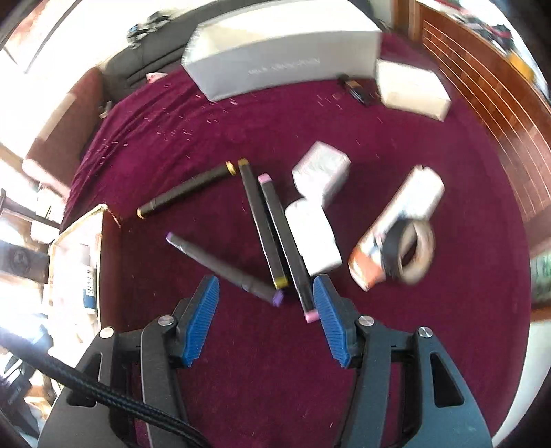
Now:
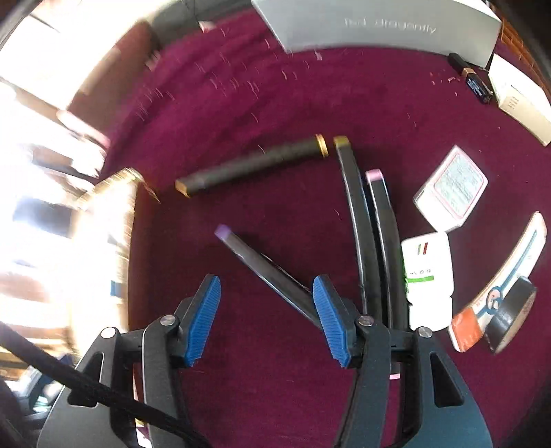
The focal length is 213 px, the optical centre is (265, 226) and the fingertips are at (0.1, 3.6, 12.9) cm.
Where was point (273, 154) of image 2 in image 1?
[199, 179]
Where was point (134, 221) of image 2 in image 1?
[104, 240]
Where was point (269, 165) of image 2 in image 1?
[197, 187]
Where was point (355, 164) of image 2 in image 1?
[252, 175]
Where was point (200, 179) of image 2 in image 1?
[151, 204]
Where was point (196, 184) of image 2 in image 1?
[149, 208]
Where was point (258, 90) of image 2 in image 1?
[189, 135]
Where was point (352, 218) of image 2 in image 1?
[251, 210]
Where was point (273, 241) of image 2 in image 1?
[204, 237]
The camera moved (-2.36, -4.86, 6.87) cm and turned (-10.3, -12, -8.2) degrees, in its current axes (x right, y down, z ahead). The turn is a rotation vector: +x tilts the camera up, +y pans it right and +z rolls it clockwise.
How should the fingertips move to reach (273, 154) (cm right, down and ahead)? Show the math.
Match in image 1: (199, 179)
Lens distortion: too large to triangulate
Depth ≈ 17.1 cm
Right of the camera ≈ 0.7 cm
Down from the camera ≈ -6.0 cm
Offset = (right, down, depth) − fingertips = (0.7, -6.0, 17.1) − (0.1, 3.6, 12.9) = (0.6, -9.6, 4.2) cm
Is that point where the fingertips would close? no
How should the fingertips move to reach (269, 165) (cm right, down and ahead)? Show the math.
Match in image 1: (197, 187)
Lens distortion: too large to triangulate
Depth ≈ 17.4 cm
Right of the camera = (x − centre x) × depth / focal length = (269 − 265) × 17.4 / 213 = 0.3 cm
Down from the camera = (y − centre y) × depth / focal length = (165 − 226) × 17.4 / 213 = -5.0 cm
Offset = (right, down, depth) − fingertips = (0.3, -5.0, 17.4) − (0.1, 3.6, 12.9) = (0.2, -8.6, 4.5) cm
Is that point where the fingertips would close? no
